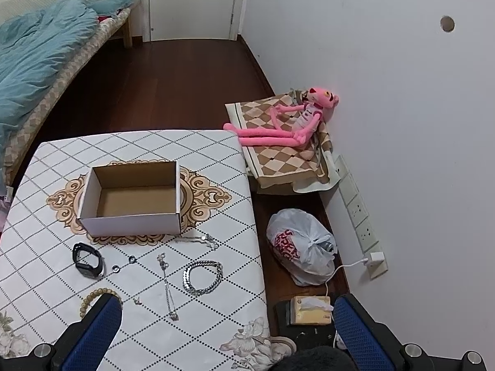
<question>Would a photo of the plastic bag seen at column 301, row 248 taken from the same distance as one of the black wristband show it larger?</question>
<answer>Yes.</answer>
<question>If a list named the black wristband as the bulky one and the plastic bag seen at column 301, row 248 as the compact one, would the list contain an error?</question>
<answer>Yes.</answer>
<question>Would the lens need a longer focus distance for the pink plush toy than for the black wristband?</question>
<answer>Yes.</answer>
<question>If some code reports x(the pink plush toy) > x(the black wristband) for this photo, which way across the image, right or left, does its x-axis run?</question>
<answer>Right.</answer>
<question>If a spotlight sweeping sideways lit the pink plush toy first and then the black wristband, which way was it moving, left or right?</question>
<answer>Left.</answer>
